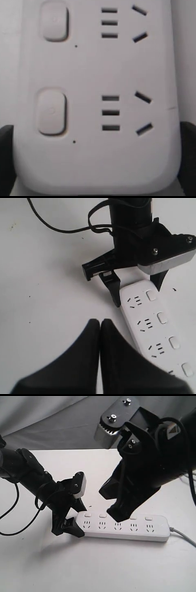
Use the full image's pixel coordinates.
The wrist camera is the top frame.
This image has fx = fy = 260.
What's the planar correction from the current tool axis to the strip at pixel (95, 73) (centimetres)? A rough figure will do. Answer in a sentence. Lining up the fingers on the strip at pixel (95, 73) means moving them 0 centimeters left and 4 centimeters up.
